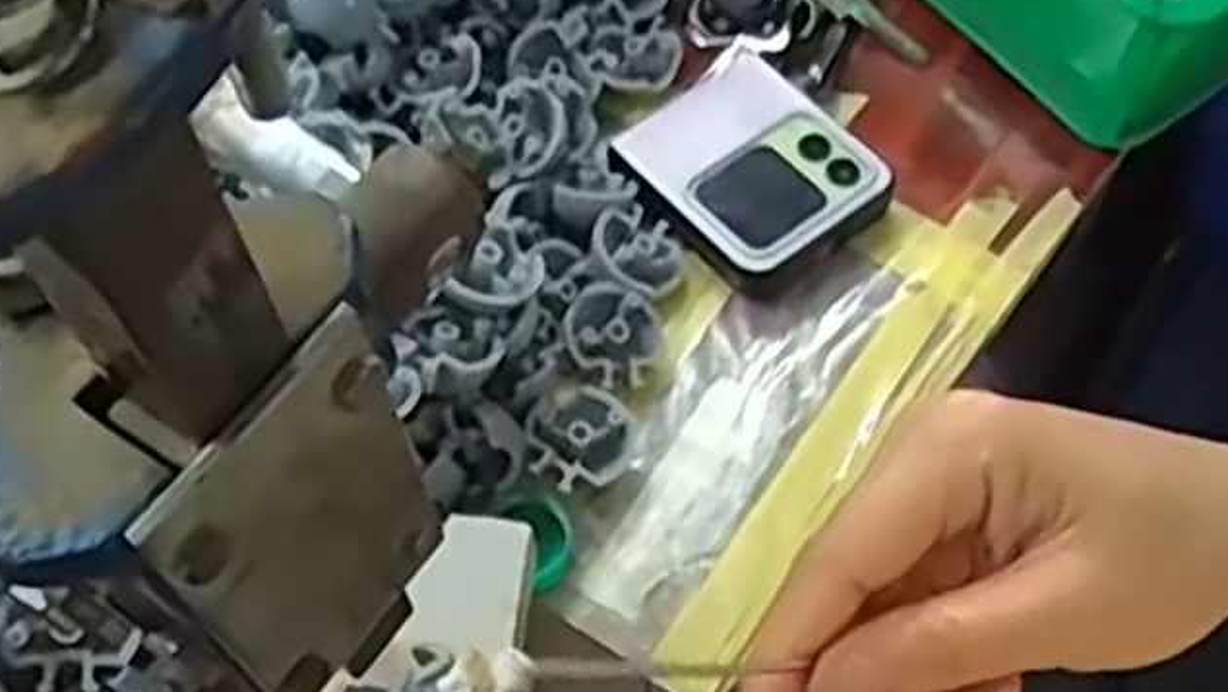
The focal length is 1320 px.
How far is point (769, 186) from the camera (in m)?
0.502
